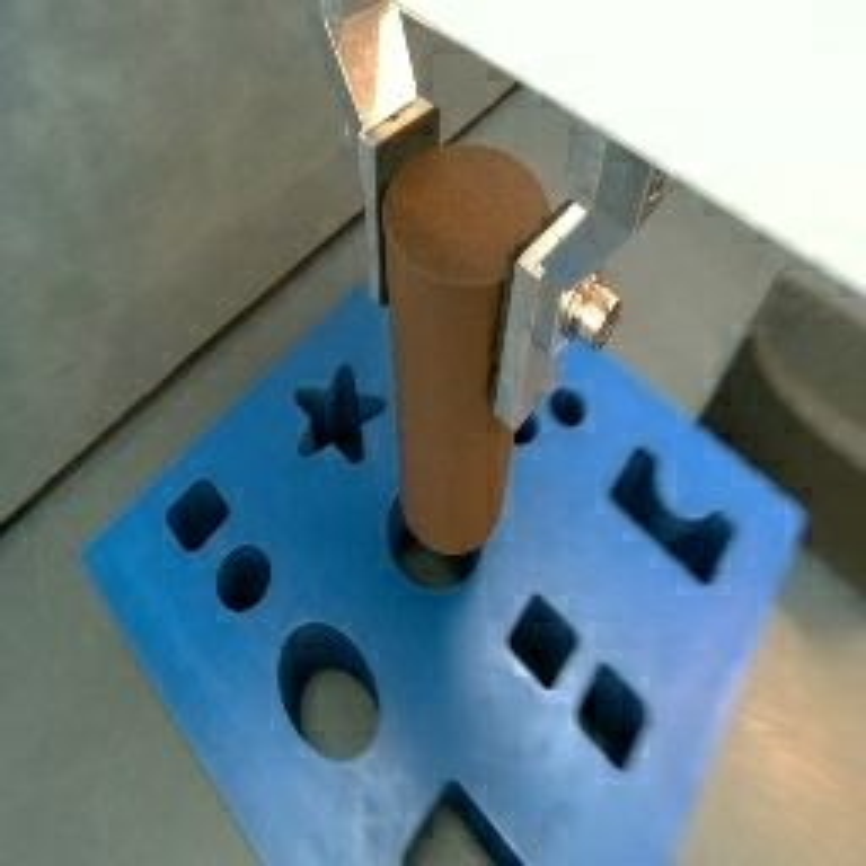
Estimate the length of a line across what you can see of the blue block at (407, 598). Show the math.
Real span ≈ 25.2 cm
Edge pixels: (142, 493), (721, 722)
Apparent span = √((721 - 142)² + (722 - 493)²) = 623 px
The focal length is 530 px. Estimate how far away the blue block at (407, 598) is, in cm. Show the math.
Distance = focal length × real span / apparent span = 530 × 25.2 / 623 = 21.4 cm
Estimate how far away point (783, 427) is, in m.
0.265
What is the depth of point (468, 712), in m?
0.201
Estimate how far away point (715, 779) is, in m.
0.240
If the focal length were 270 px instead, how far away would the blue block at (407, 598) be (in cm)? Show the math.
Distance = focal length × real span / apparent span = 270 × 25.2 / 623 = 10.9 cm
